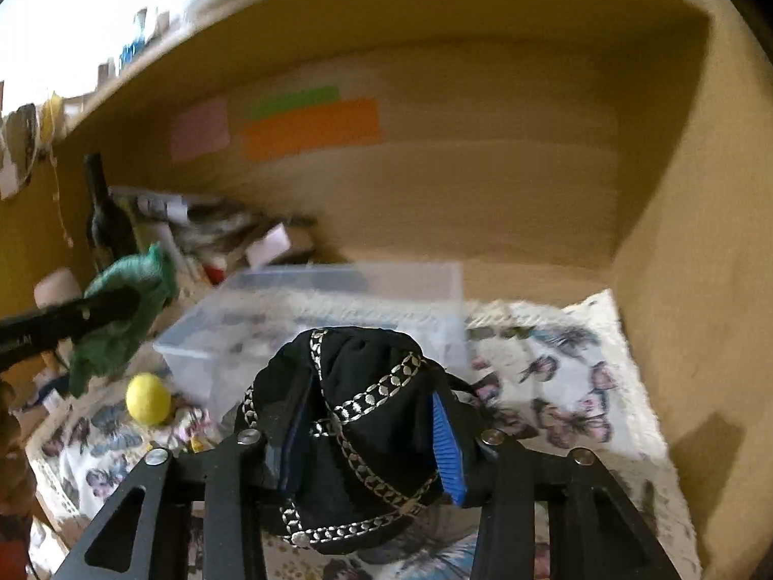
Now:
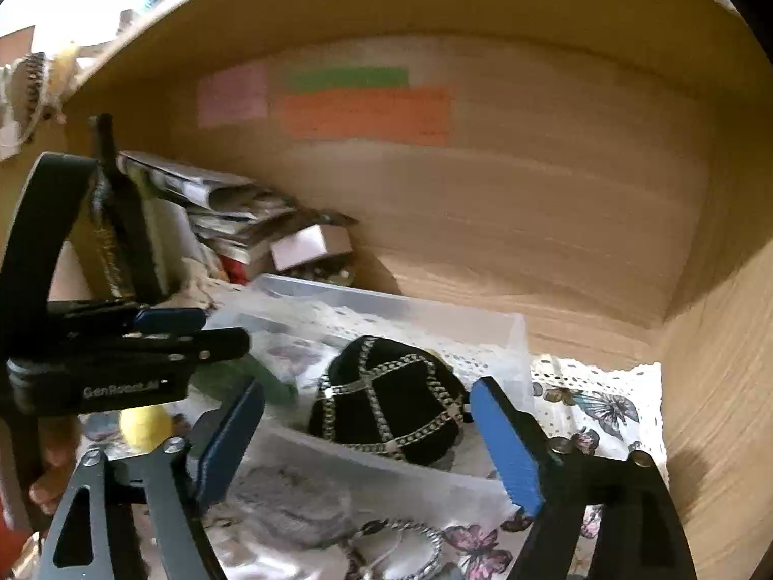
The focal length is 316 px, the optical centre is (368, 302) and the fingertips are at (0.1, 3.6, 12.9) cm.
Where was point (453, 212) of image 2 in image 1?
[394, 197]
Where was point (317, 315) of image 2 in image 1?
[288, 301]
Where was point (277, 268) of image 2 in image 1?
[251, 268]
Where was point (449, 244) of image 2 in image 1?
[395, 226]
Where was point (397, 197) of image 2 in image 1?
[346, 193]
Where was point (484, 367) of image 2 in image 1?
[438, 322]
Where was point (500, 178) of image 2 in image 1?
[430, 160]
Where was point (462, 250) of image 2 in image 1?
[407, 229]
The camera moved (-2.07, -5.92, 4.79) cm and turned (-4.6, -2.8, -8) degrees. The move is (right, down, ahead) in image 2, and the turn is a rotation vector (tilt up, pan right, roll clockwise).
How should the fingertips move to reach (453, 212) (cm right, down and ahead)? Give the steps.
In image 1: (394, 197)
Lens distortion: small
Without the rotation = (394, 197) rotated by (4.6, 2.8, 8) degrees = (427, 173)
Shift in y = 173 − 212 = -39 px
Pixels from centre = 173 − 302 = -129 px
Depth = (focal length × move down − pixels from centre × move ahead) ÷ shift = (316 × (-5.92) − (-129) × 4.79) ÷ (-39) = (-1870.72 − (-617.91)) ÷ (-39) = -1252.81 ÷ (-39) = 32.1 cm
Right of the camera ≈ 9.2 cm
Down from the camera ≈ -9.7 cm
Offset = (right, down, depth) − fingertips = (9.2, -9.7, 32.1) − (0.1, 3.6, 12.9) = (9.1, -13.3, 19.2) cm
Between the fingers? no
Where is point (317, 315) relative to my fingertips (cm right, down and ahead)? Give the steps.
In image 1: (288, 301)
Lens distortion: small
Without the rotation = (288, 301) rotated by (4.6, 2.8, 8) degrees = (307, 266)
Shift in y = 266 − 315 = -49 px
Pixels from centre = 266 − 302 = -36 px
Depth = (focal length × move down − pixels from centre × move ahead) ÷ shift = (316 × (-5.92) − (-36) × 4.79) ÷ (-49) = (-1870.72 − (-172.44)) ÷ (-49) = -1698.28 ÷ (-49) = 34.7 cm
Right of the camera = (x − centre x) × depth ÷ focal length = (317 − 368) × 34.7 ÷ 316 = -5.6 cm
Down from the camera = (y − centre y) × depth ÷ focal length = (315 − 302) × 34.7 ÷ 316 = 1.4 cm
Offset = (right, down, depth) − fingertips = (-5.6, 1.4, 34.7) − (0.1, 3.6, 12.9) = (-5.7, -2.2, 21.8) cm
Between the fingers? no
